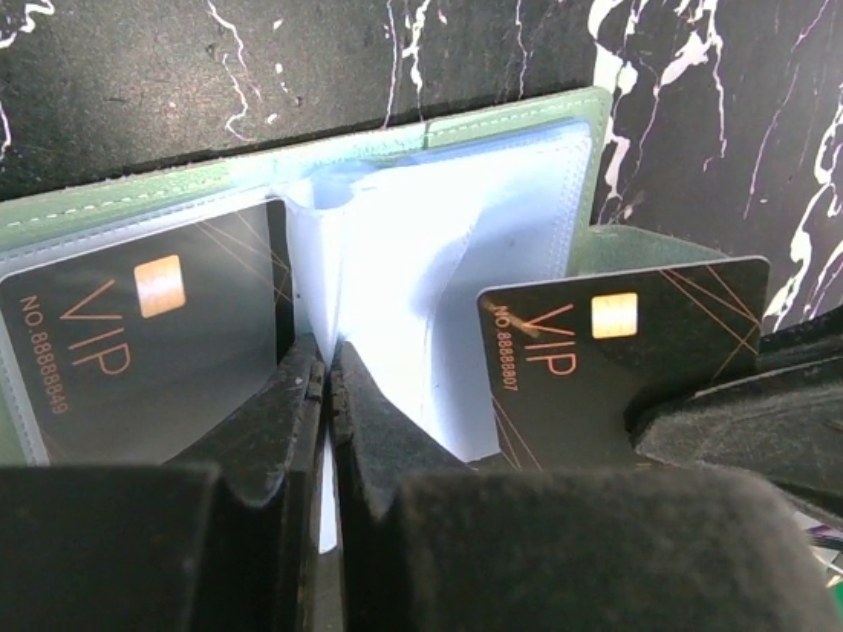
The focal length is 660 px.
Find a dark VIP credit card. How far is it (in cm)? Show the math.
Position in the image: (606, 345)
Edge pixels: (492, 385), (756, 353)
Size in pixels = sqrt((756 - 492)**2 + (385 - 353)**2) = 266 px
Physical size ~ 5.3 cm
Distance from the camera = focal length * physical size / size in pixels = 660 * 5.3 / 266 = 13.2 cm
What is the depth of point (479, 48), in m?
0.141
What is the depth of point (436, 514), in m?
0.032
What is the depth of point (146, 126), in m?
0.112
